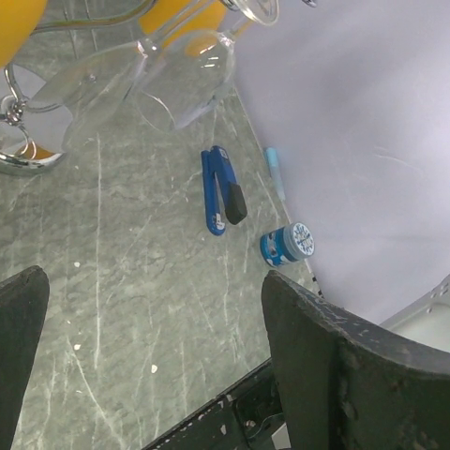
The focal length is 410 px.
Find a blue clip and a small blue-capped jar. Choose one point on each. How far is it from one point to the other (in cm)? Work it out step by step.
Blue clip: at (217, 166), depth ≈ 66.9 cm
Small blue-capped jar: at (286, 244), depth ≈ 67.7 cm
Gap in the image plane ≈ 17.4 cm
Depth gap = 67.7 - 66.9 = 0.8 cm
Total distance = √(gap in the image plane² + depth gap²) = √(17.4² + 0.8²) = 17.4 cm
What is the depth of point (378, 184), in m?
0.730
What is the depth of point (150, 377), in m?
0.492
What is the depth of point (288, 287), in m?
0.119
